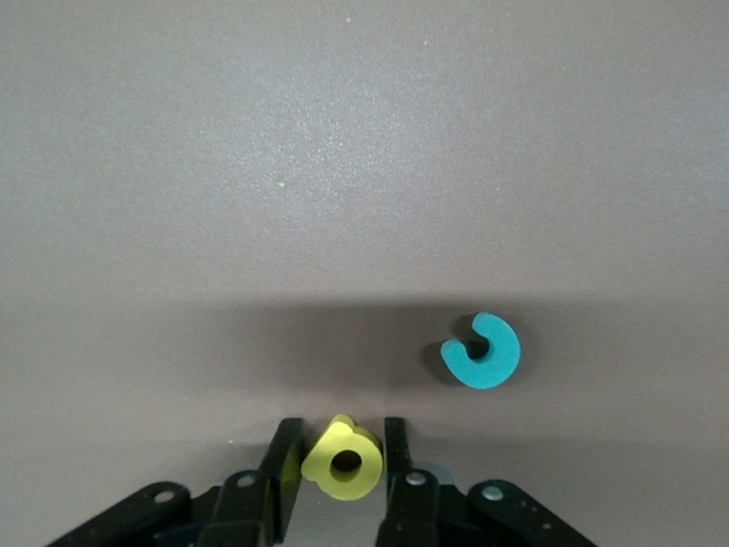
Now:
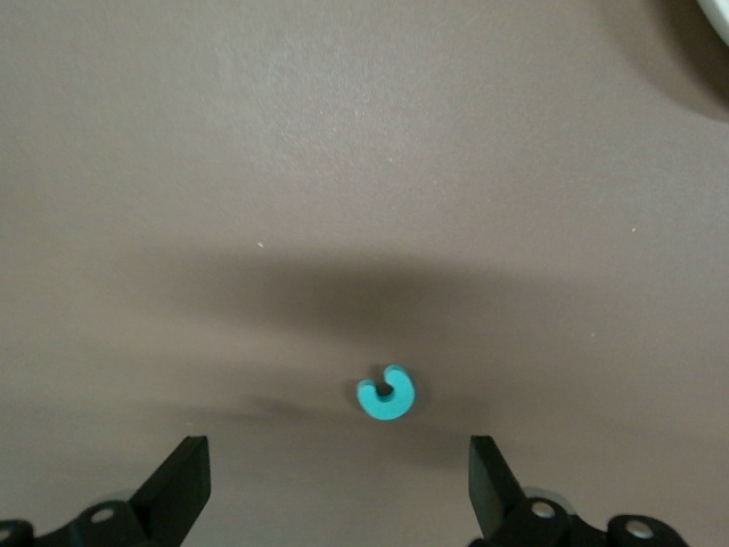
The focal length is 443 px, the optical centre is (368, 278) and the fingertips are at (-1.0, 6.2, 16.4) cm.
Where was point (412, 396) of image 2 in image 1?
[518, 346]
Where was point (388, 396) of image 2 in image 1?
[485, 355]
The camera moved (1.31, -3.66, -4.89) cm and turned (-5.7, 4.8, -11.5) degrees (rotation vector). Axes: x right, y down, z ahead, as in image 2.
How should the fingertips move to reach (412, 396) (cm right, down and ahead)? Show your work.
Same point in image 1: (518, 346)
Lens distortion: small
Corrected for the turn = (518, 346) rotated by (5.7, -4.8, 11.5) degrees = (465, 324)
Disparity in y = 324 - 396 = -72 px
Pixels from centre = 324 - 278 = 46 px
Depth = (focal length × move down - pixels from centre × move ahead) / disparity = (443 × (-3.66) - 46 × (-4.89)) / (-72) = (-1621.38 - (-224.94)) / (-72) = -1396.44 / (-72) = 19.4 cm
Right of the camera = (x - centre x) × depth / focal length = (412 - 368) × 19.4 / 443 = 1.9 cm
Down from the camera = (y - centre y) × depth / focal length = (396 - 278) × 19.4 / 443 = 5.2 cm
From the fingertips = (right, down, depth) - fingertips = (1.9, 5.2, 19.4) - (-1.0, 6.2, 16.4) = (2.9, -1.0, 3.0) cm
Between the fingers? no
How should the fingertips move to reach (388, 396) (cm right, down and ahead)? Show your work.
Same point in image 1: (485, 355)
Lens distortion: small
Corrected for the turn = (485, 355) rotated by (5.7, -4.8, 11.5) degrees = (432, 327)
Disparity in y = 327 - 396 = -69 px
Pixels from centre = 327 - 278 = 49 px
Depth = (focal length × move down - pixels from centre × move ahead) / disparity = (443 × (-3.66) - 49 × (-4.89)) / (-69) = (-1621.38 - (-239.61)) / (-69) = -1381.77 / (-69) = 20.0 cm
Right of the camera = (x - centre x) × depth / focal length = (388 - 368) × 20.0 / 443 = 0.9 cm
Down from the camera = (y - centre y) × depth / focal length = (396 - 278) × 20.0 / 443 = 5.3 cm
From the fingertips = (right, down, depth) - fingertips = (0.9, 5.3, 20.0) - (-1.0, 6.2, 16.4) = (1.9, -0.9, 3.6) cm
Between the fingers? no
